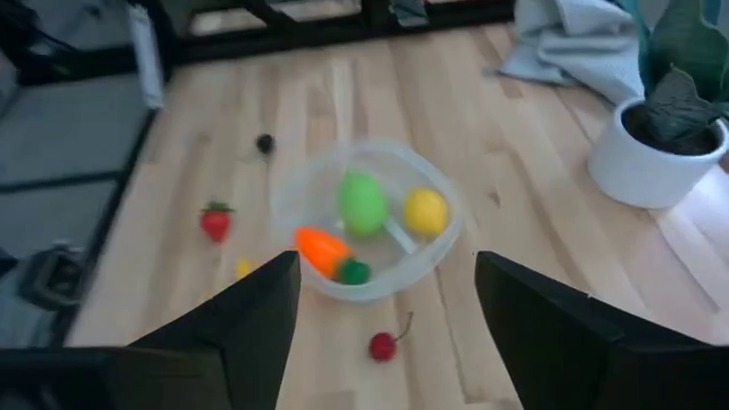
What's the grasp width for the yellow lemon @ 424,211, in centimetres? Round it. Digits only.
4
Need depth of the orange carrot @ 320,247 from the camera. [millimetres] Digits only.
346
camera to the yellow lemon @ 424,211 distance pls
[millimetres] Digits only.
361
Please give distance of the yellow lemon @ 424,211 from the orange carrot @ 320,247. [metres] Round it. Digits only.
0.11
